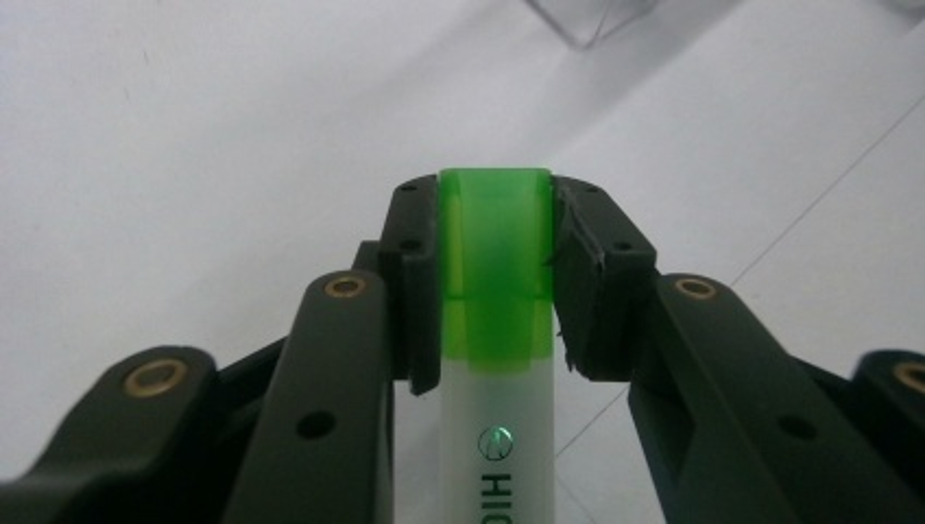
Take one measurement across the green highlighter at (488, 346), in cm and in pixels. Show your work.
Physical size ~ 2.1 cm
Edges: (441, 346), (553, 346)
Apparent size = 553 - 441 = 112 px
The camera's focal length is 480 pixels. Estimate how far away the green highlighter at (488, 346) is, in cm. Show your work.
Distance = focal length * physical size / apparent size = 480 * 2.1 / 112 = 9.0 cm
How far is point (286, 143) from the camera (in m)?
0.17
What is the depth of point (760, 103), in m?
0.19
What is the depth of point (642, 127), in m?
0.18
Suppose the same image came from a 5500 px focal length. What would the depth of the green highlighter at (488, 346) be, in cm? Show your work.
Distance = focal length * physical size / apparent size = 5500 * 2.1 / 112 = 103.1 cm
